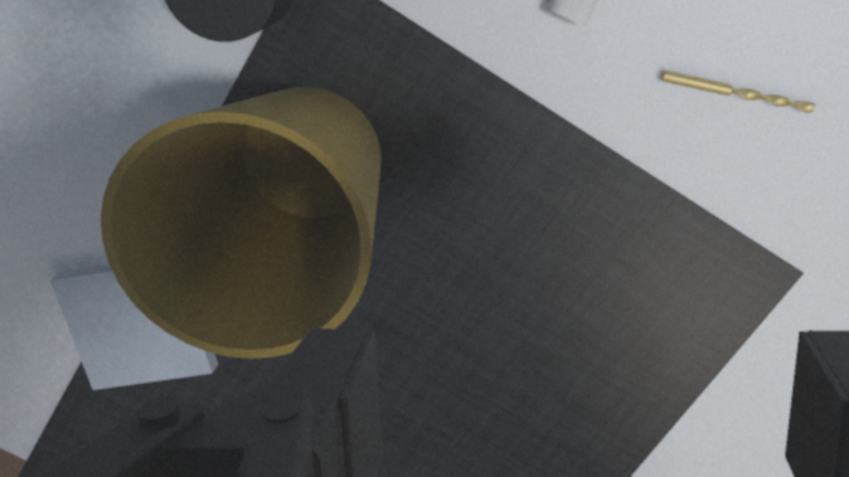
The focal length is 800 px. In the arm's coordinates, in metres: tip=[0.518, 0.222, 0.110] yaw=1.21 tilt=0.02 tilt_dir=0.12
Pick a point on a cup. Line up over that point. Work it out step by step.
Cup: at (247, 220)
Where the gripper would land: (553, 99)
Error right in the image ≈ -0.115 m
Error up in the image ≈ -0.040 m
Image right, in the arm's axes = (cos(yaw), sin(yaw)) = (cos(1.21), sin(1.21)) = (0.353, 0.936)
Image up, in the arm's axes = (-sin(yaw), cos(yaw)) = (-0.936, 0.353)
Move = error right × image right + error up × image up = -0.115 × (0.353, 0.936) + (-0.040) × (-0.936, 0.353) = (-0.003, -0.122) m
Target = tip + move = (0.518, 0.222) + (-0.003, -0.122) = (0.515, 0.100) m
Distance to move = √((-0.003)² + (-0.122)²) = 0.122 m
Lined up already (within 0.02 m)? 0.122 ≥ 0.02, so no
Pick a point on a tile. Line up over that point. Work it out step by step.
Tile: at (121, 334)
Where the gripper would land: (553, 99)
Error right in the image ≈ -0.179 m
Error up in the image ≈ -0.096 m
Image right, in the arm's axes = (cos(yaw), sin(yaw)) = (cos(1.21), sin(1.21)) = (0.353, 0.936)
Image up, in the arm's axes = (-sin(yaw), cos(yaw)) = (-0.936, 0.353)
Move = error right × image right + error up × image up = -0.179 × (0.353, 0.936) + (-0.096) × (-0.936, 0.353) = (0.027, -0.201) m
Target = tip + move = (0.518, 0.222) + (0.027, -0.201) = (0.545, 0.021) m
Distance to move = √(0.027² + (-0.201)²) = 0.203 m
Lined up already (within 0.02 m)? 0.203 ≥ 0.02, so no
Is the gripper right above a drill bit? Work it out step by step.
Drill bit: at (729, 89)
Where the gripper would land: (553, 99)
Error right in the image ≈ 0.066 m
Error up in the image ≈ 0.004 m
Image right, in the arm's axes = (cos(yaw), sin(yaw)) = (cos(1.21), sin(1.21)) = (0.353, 0.936)
Image up, in the arm's axes = (-sin(yaw), cos(yaw)) = (-0.936, 0.353)
Move = error right × image right + error up × image up = 0.066 × (0.353, 0.936) + 0.004 × (-0.936, 0.353) = (0.020, 0.063) m
Target = tip + move = (0.518, 0.222) + (0.020, 0.063) = (0.538, 0.285) m
Distance to move = √(0.020² + 0.063²) = 0.066 m
Lined up (within 0.02 m)? 0.066 ≥ 0.02, so no
